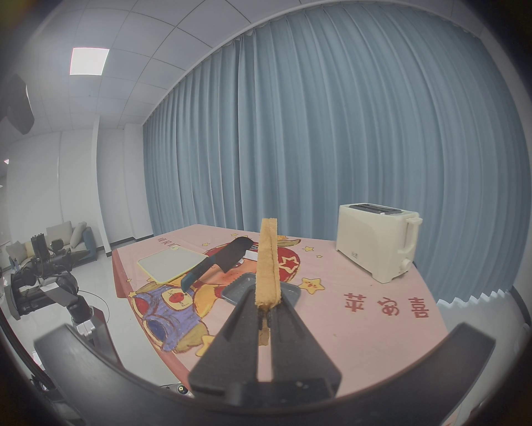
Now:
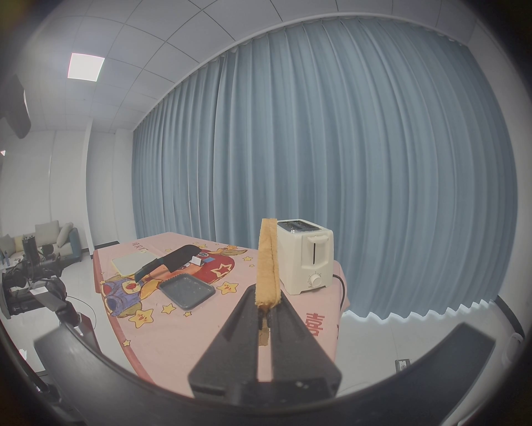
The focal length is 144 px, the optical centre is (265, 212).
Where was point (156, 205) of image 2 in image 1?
[173, 199]
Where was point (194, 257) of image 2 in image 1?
[248, 251]
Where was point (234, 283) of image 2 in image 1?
[315, 278]
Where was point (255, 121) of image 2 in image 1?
[284, 103]
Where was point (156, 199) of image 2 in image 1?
[174, 193]
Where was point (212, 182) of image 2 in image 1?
[238, 170]
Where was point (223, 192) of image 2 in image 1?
[251, 180]
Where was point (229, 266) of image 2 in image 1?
[293, 259]
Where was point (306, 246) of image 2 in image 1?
[402, 229]
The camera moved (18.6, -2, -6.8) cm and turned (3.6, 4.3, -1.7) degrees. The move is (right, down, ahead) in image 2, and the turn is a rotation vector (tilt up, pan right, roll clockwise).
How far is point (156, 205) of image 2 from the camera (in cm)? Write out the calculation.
Same point in image 1: (173, 199)
Lens distortion: too large to triangulate
Estimated depth ≈ 203.1 cm
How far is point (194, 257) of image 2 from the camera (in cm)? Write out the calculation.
Same point in image 1: (248, 251)
Lens distortion: too large to triangulate
Estimated depth ≈ 51.4 cm
